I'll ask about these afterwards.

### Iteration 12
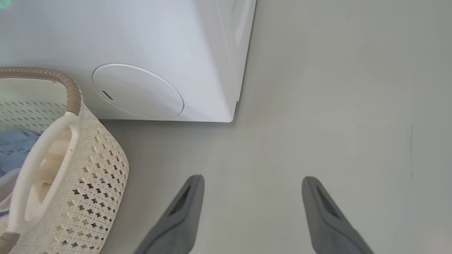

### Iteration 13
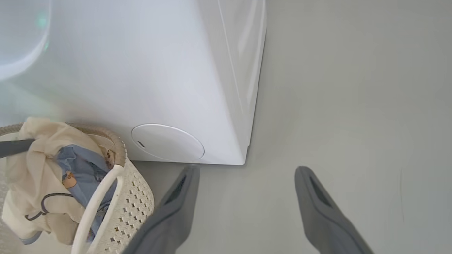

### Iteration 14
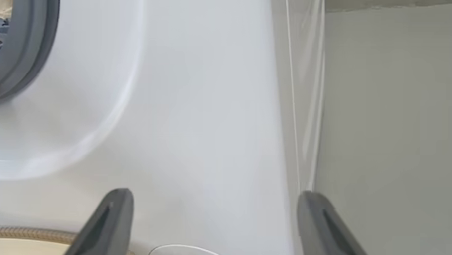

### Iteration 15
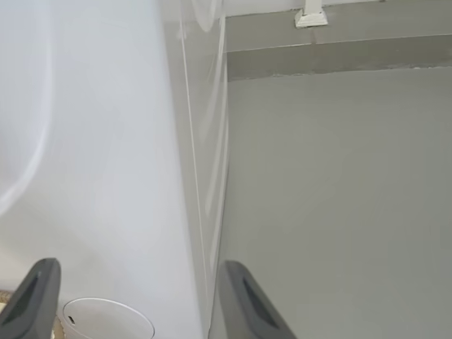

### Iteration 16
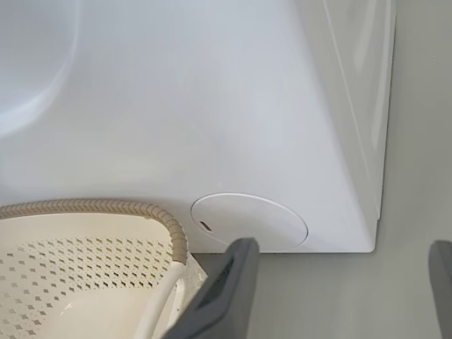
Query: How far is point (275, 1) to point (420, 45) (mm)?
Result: 438
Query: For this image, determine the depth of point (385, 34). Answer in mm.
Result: 496
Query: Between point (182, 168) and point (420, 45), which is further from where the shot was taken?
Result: point (420, 45)
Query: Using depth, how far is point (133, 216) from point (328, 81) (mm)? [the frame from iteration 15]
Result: 763
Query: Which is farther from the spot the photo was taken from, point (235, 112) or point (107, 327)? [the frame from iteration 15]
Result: point (235, 112)
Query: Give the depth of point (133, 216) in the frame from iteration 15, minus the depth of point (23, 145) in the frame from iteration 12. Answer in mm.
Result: -47
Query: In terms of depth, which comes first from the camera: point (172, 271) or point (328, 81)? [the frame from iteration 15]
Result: point (172, 271)
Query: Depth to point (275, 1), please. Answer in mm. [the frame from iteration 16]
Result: 206
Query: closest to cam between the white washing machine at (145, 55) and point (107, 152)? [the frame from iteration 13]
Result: white washing machine at (145, 55)
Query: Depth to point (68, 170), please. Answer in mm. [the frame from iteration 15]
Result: 283
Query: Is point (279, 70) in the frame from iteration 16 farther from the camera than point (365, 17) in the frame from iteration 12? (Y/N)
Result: N
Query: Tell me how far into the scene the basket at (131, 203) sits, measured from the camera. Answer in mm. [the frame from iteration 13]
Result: 312
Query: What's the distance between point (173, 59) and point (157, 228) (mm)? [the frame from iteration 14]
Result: 198
